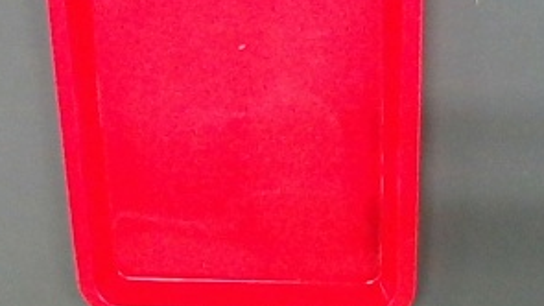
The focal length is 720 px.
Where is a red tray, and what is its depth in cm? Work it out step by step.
Pixel: (236, 24)
Endpoints: (59, 104), (419, 104)
Size in the image = 419 - 59 = 360 px
Actual size ~ 26.7 cm
Distance = focal length * actual size / size in the image = 720 * 26.7 / 360 = 53.4 cm
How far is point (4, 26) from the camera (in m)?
0.551
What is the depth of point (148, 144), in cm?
56.1
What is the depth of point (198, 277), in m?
0.585
